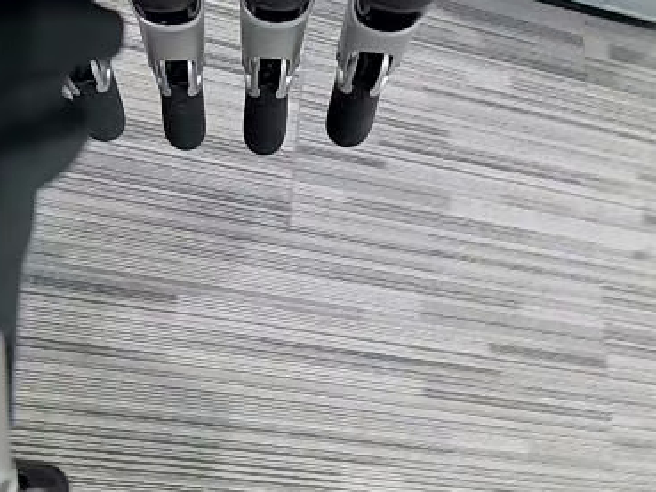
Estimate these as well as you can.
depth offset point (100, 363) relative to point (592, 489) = -17.8 cm.
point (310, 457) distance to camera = 62.4 cm.
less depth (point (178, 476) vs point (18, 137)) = Point (18, 137).
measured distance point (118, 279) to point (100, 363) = 9.5 cm.
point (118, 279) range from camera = 59.9 cm.
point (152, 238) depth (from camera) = 62.5 cm.
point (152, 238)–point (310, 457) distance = 30.6 cm.
